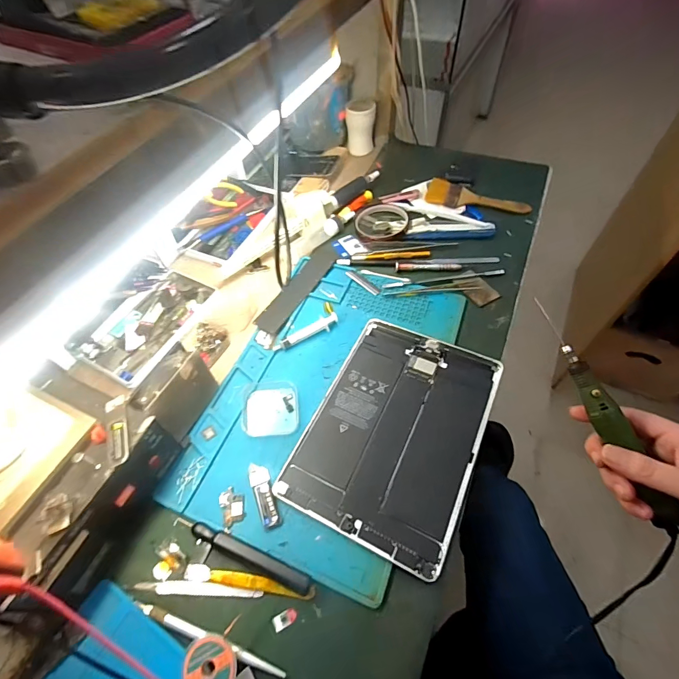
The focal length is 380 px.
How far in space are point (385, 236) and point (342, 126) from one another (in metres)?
0.264

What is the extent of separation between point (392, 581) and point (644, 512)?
0.689 ft

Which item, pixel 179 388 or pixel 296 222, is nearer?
pixel 179 388

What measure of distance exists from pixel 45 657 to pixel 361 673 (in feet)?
0.860

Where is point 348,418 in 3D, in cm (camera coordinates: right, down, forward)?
(0.9, 8.8, 42.5)

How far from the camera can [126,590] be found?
1.131 ft

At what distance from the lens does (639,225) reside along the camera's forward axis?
114.2 cm

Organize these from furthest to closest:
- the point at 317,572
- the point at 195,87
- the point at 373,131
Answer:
the point at 373,131 > the point at 317,572 > the point at 195,87

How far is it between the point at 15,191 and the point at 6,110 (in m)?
0.041

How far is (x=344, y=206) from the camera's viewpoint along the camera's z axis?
0.631 m

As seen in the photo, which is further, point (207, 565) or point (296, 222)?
point (296, 222)

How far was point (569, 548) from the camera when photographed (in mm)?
1004

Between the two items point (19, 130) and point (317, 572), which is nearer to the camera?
point (19, 130)

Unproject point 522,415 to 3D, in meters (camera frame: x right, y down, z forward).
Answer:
(0.551, 0.231, 1.173)

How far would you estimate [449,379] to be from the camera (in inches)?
17.68

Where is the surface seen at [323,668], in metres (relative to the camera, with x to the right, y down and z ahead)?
(-0.014, 0.267, 0.310)

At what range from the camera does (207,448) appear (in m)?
0.415

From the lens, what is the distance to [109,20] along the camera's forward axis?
11.59 inches

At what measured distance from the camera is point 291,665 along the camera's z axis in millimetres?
311

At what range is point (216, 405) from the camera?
443 millimetres

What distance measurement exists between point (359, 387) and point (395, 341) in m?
0.082

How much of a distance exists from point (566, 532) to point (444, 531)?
2.936 feet

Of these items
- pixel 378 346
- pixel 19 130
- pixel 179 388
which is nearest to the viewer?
pixel 19 130
